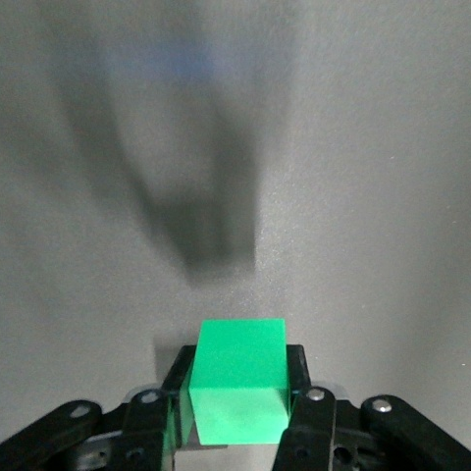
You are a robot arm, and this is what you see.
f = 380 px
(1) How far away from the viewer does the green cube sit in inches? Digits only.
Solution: 5
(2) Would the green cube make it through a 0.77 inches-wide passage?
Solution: No.
